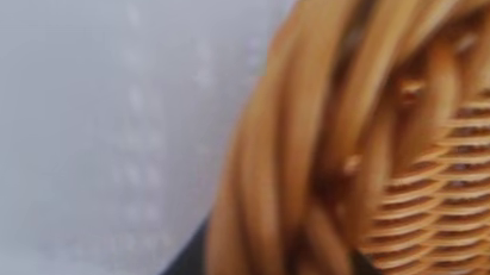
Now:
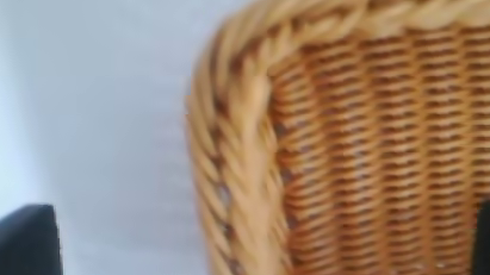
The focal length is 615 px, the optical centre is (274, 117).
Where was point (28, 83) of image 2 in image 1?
out of view
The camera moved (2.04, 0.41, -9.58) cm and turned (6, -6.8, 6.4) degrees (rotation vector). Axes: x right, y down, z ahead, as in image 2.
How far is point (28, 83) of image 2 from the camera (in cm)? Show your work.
Match in image 1: out of view, so can't triangulate
Depth: about 23.5 cm
